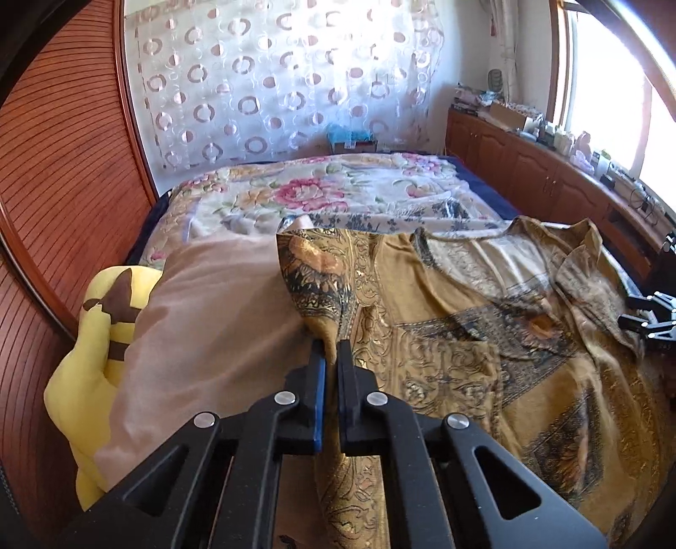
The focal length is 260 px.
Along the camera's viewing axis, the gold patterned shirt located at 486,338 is seven inches out.
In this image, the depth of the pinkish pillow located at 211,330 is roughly six inches.
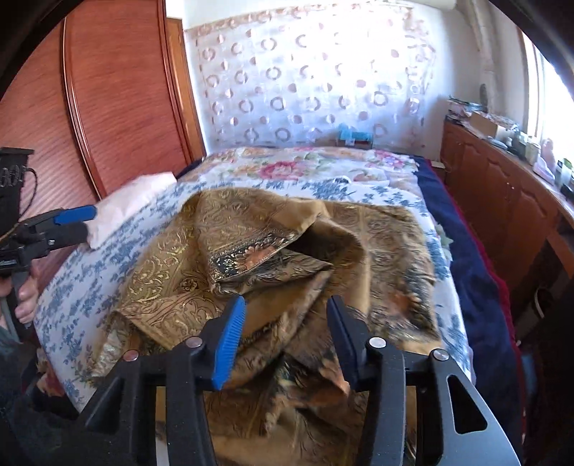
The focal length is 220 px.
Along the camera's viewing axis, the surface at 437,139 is sixty-one inches out.
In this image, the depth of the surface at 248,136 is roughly eighty-two inches.
